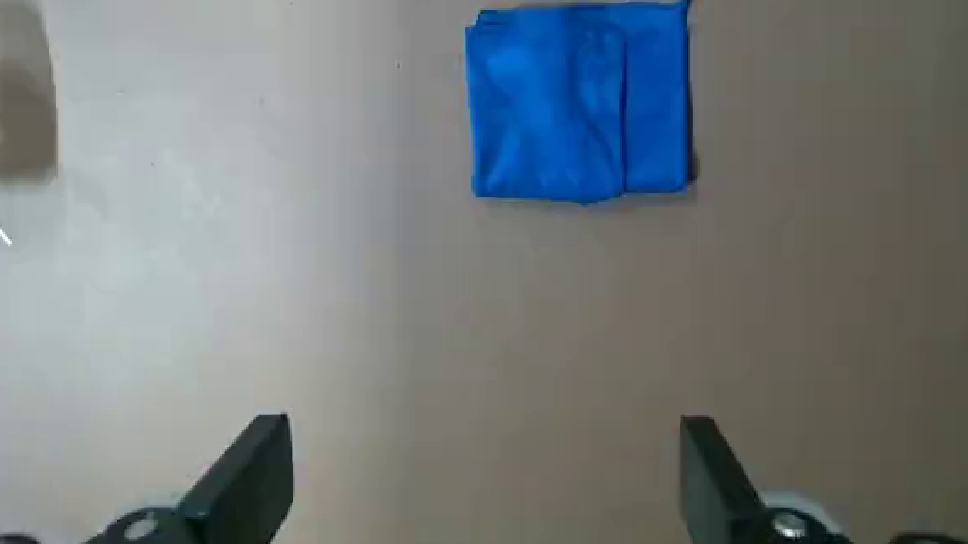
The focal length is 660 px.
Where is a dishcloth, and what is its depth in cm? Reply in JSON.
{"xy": [575, 102], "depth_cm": 50.6}
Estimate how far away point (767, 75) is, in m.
0.51
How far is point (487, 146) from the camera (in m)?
0.52
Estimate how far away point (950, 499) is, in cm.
56.5
